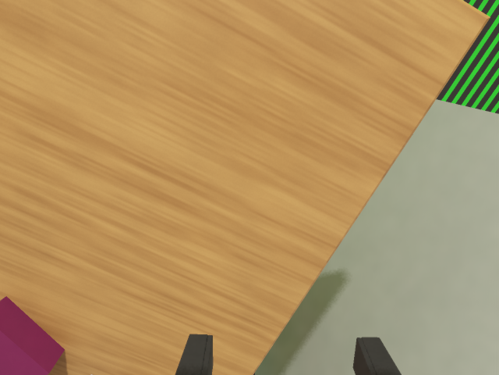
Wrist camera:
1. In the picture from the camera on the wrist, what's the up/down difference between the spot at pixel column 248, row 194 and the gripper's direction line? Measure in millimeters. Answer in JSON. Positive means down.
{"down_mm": -3}
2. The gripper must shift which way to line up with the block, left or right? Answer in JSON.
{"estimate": "left"}
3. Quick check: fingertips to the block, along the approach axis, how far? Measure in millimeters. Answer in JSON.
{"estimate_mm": 110}
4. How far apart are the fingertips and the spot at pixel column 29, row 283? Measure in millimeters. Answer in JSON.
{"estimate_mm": 207}
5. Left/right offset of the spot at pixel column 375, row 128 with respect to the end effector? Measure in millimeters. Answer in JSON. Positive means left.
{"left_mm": -59}
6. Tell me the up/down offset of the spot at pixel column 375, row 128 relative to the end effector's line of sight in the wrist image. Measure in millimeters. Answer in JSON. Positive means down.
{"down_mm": -42}
